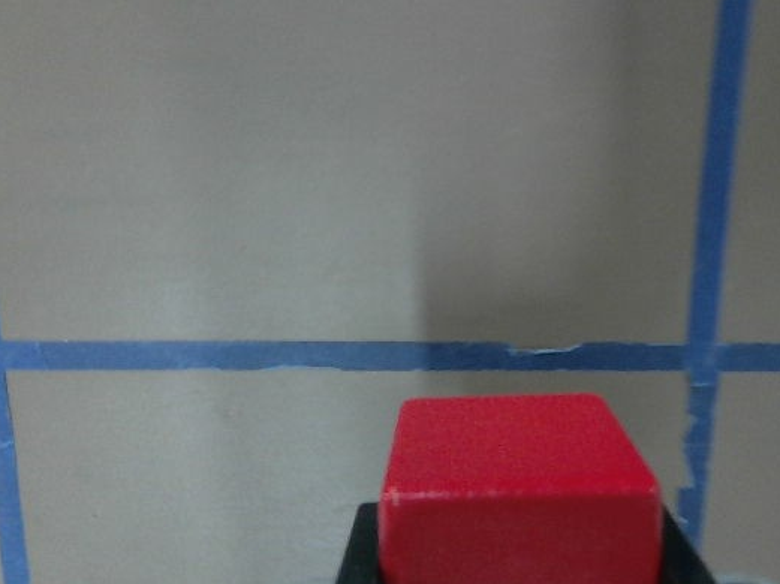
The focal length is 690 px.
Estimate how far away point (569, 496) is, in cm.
12.3
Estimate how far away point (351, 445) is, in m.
0.25
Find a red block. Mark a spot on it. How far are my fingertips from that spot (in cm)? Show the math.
Where the fingertips would meet: pixel (508, 538), depth ≈ 16.0 cm
Red block: pixel (521, 512), depth ≈ 12.3 cm
Ahead = object depth - fingertip depth = 12.3 - 16.0 = -3.7 cm
Right of the fingertips ≈ 0.0 cm
Down from the fingertips ≈ -1.8 cm
Distance = sqrt(ahead^2 + right^2 + down^2) = sqrt((-3.7)^2 + 0.0^2 + (-1.8)^2) = 4.1 cm
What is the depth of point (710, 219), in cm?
23.5
